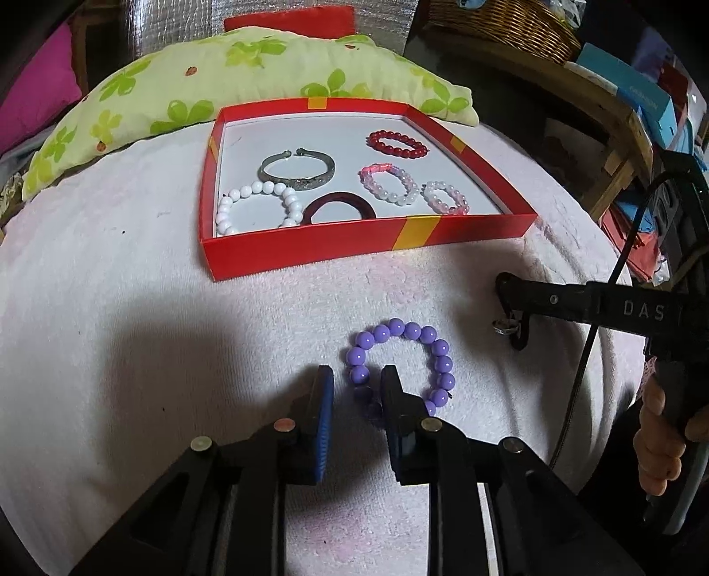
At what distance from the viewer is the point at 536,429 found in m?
0.12

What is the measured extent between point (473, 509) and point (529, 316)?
14.6 cm

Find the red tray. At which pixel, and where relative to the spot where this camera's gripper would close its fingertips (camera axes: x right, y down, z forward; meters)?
[309, 257], offset (-0.025, -0.062, 0.023)

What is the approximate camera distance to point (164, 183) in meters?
0.19

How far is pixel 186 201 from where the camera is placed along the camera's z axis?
0.18 m

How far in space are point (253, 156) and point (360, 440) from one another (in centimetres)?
24.4

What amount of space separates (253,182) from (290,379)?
158 mm

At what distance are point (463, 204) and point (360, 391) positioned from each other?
18.2 cm

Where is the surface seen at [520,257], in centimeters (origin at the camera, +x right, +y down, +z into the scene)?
(14.3, -4.1, 20.2)

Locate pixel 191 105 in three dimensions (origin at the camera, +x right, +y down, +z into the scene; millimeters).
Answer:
(-226, -276, 249)

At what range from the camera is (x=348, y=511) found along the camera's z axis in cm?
9.5

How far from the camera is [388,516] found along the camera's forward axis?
3.78 inches

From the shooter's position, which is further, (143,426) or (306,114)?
(306,114)

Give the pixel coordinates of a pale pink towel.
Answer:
(110,310)

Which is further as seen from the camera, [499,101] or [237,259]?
[499,101]

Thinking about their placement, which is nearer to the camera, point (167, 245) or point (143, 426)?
point (143, 426)

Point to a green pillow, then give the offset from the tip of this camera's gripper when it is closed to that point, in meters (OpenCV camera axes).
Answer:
(247, 84), offset (-0.150, -0.344, 0.137)

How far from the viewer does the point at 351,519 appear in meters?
0.09

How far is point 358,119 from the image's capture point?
0.30m

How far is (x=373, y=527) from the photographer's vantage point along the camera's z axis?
3.66 inches
